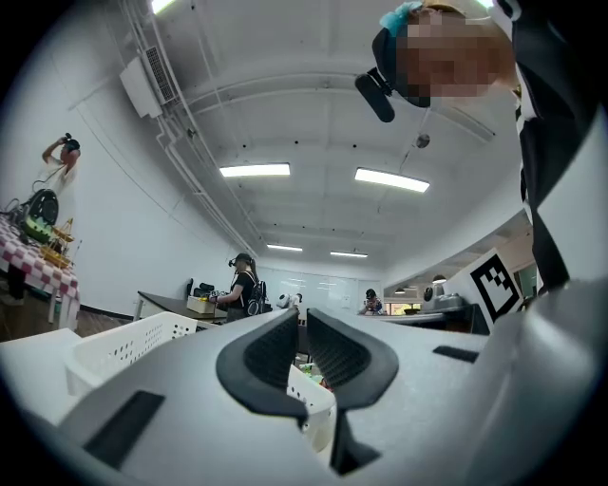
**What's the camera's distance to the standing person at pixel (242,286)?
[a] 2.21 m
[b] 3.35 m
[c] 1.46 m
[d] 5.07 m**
c

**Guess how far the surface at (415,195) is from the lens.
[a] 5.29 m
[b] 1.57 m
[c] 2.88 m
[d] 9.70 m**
c

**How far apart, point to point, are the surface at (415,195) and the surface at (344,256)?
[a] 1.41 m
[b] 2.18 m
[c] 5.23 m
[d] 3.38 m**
d

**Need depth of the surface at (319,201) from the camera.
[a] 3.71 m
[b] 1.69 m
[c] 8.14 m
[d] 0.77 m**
a

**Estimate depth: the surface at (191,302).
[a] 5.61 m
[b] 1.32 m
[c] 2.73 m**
b

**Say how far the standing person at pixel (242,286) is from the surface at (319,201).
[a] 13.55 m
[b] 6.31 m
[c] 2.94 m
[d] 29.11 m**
c

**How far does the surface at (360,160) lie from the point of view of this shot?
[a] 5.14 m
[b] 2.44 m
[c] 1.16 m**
b

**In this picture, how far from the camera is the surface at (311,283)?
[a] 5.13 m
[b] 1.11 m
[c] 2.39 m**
a

